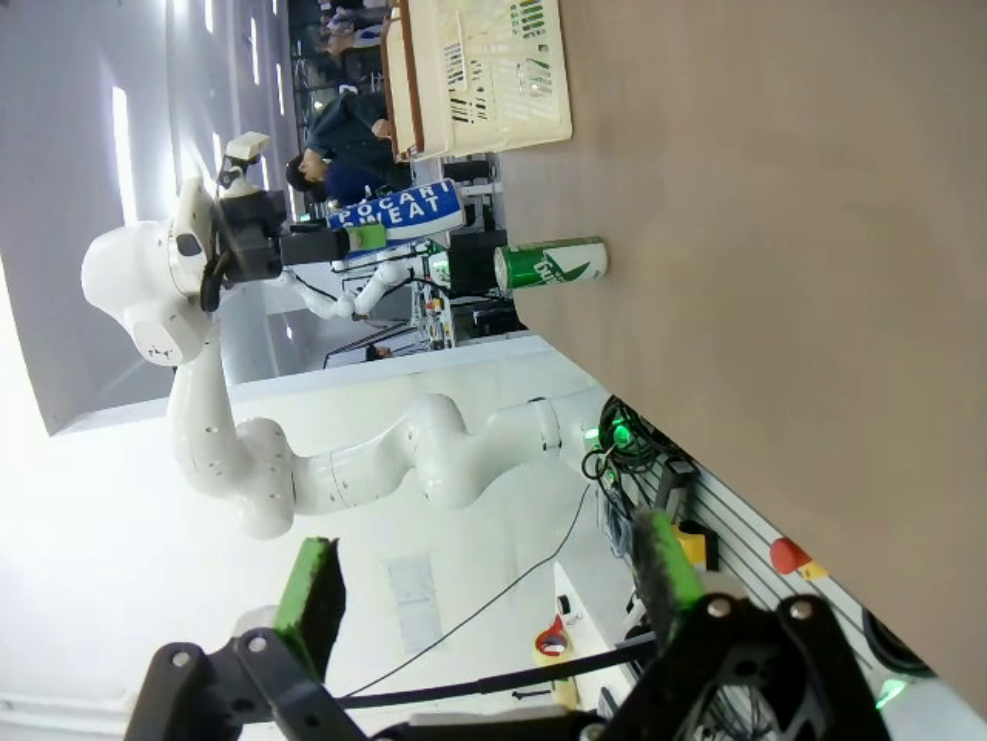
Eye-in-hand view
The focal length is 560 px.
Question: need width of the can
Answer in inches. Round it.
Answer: 2 inches

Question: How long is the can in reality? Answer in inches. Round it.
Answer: 5 inches

